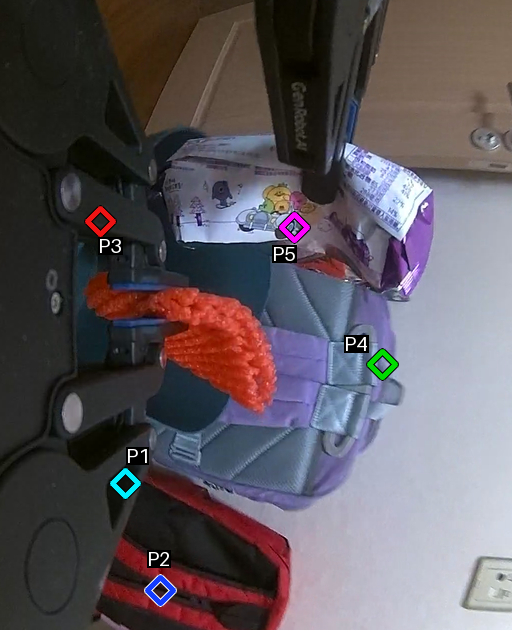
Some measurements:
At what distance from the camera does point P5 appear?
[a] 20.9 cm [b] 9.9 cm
a
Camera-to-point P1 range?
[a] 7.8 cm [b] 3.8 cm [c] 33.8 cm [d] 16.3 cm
a
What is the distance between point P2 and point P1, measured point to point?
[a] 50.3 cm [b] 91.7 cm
a
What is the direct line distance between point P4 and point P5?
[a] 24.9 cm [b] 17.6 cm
a
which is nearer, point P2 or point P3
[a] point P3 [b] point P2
a
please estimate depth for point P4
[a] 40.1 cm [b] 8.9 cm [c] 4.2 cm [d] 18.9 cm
a
